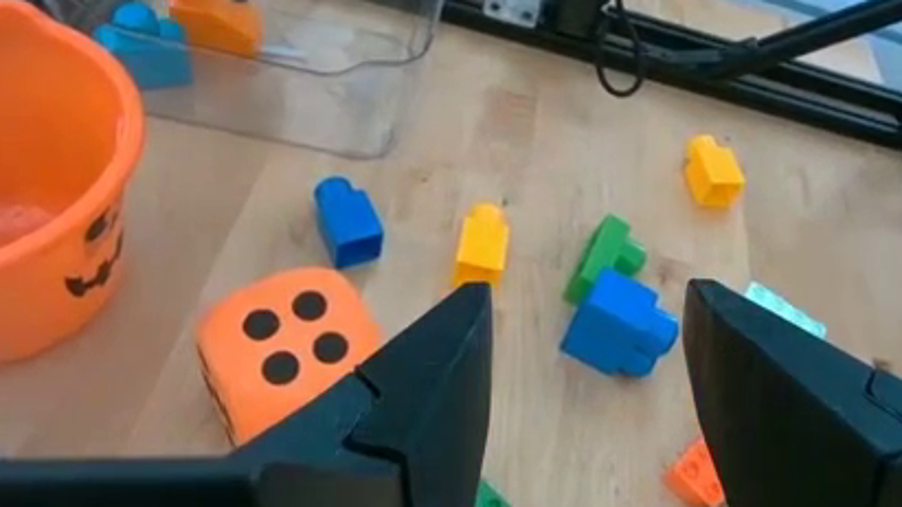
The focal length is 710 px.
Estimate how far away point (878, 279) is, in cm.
58.2
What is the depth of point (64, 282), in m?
0.343
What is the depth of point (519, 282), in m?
0.497
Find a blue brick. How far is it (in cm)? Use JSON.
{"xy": [347, 218], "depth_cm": 45.8}
